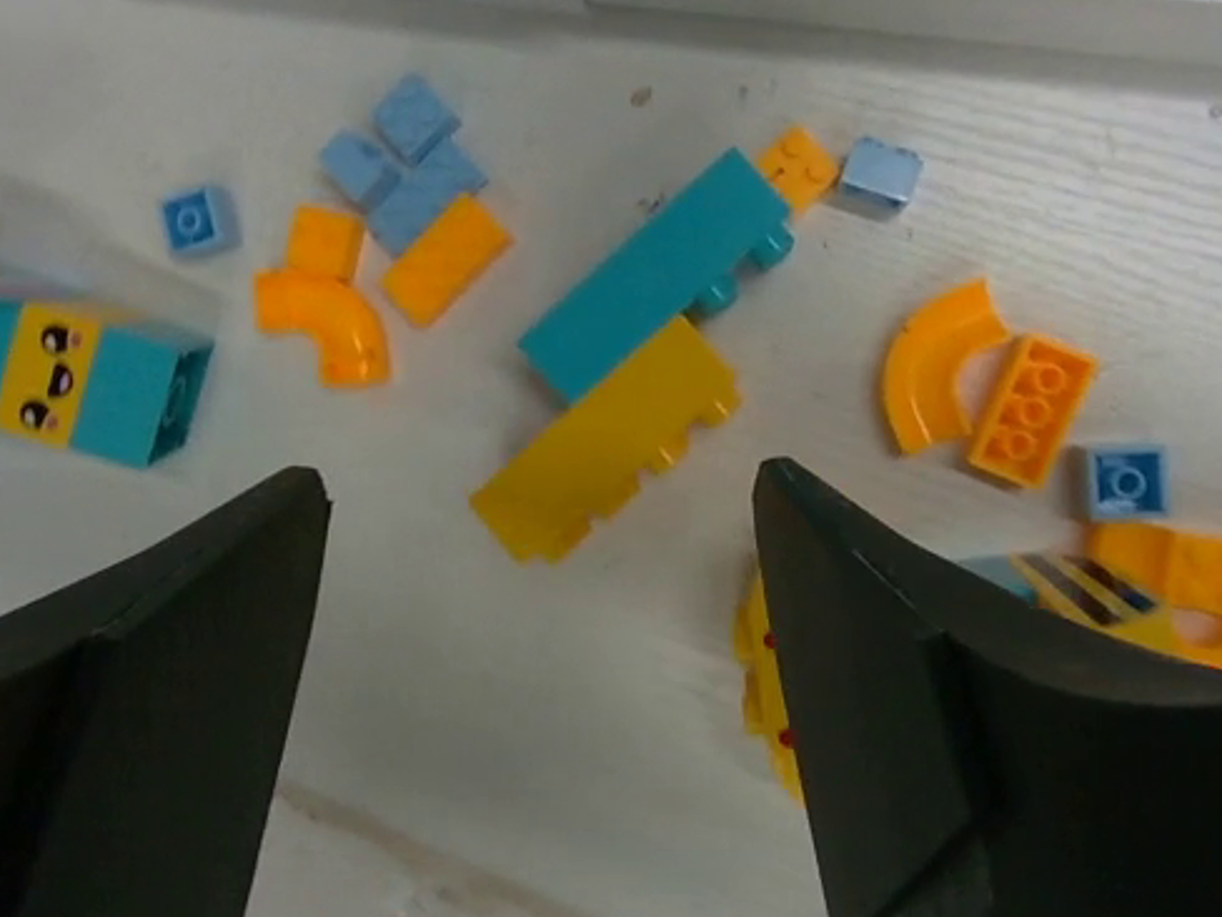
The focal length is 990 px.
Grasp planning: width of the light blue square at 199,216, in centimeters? 1.9
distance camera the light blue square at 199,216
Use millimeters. 255
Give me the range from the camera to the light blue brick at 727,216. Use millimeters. 209
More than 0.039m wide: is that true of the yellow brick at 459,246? No.
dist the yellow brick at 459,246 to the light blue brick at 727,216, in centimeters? 7.0
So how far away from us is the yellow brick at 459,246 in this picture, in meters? 0.245
